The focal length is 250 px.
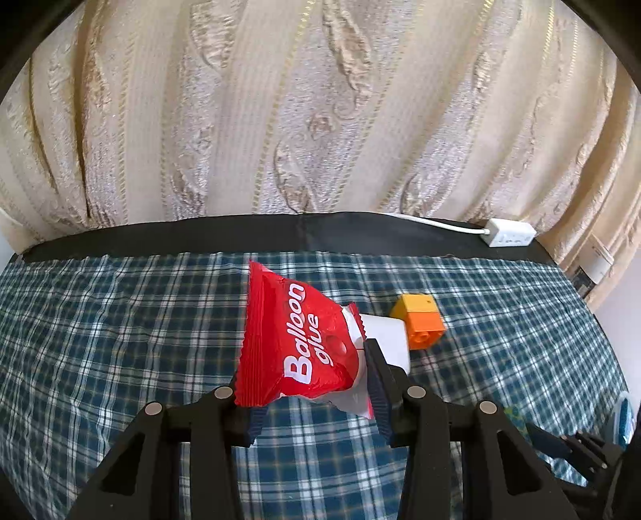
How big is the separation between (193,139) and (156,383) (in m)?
0.22

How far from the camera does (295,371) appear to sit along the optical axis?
0.08 m

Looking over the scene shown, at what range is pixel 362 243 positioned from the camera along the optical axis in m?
0.29

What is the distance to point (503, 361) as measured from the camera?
19.8cm

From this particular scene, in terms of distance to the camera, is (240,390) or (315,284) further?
(315,284)

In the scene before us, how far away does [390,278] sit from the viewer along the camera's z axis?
0.848ft

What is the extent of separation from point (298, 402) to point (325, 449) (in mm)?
39

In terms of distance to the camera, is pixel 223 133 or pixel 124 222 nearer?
pixel 223 133

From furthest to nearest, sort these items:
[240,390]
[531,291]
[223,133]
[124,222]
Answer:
1. [531,291]
2. [124,222]
3. [223,133]
4. [240,390]

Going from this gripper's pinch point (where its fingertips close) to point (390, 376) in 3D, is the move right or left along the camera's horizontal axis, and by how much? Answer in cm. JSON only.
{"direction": "right", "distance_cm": 2.6}

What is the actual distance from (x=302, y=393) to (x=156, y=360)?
147 millimetres

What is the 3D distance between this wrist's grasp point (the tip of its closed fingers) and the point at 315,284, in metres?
0.11

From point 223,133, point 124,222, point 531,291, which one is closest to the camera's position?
point 223,133

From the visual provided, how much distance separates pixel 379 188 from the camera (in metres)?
0.30

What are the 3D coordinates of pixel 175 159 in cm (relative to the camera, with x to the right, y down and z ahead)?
(-15.4, -12.8, 20.2)

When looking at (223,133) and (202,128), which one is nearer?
(202,128)

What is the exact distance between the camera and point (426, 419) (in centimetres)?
6.2

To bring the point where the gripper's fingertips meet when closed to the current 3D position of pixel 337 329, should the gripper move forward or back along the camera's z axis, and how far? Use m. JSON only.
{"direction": "back", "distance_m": 0.021}

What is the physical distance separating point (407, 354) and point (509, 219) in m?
0.41

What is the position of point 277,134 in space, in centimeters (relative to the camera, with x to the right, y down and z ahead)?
(-4.8, -15.4, 22.4)

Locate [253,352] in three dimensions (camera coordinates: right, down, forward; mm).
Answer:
(-23, 24, 77)

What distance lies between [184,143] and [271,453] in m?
0.28

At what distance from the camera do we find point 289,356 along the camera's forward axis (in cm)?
8.0

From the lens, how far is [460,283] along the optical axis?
0.27 meters

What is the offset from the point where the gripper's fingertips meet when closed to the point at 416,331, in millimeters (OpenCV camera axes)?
(72, 4, 46)

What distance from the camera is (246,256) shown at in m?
0.25

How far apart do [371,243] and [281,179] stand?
134 millimetres
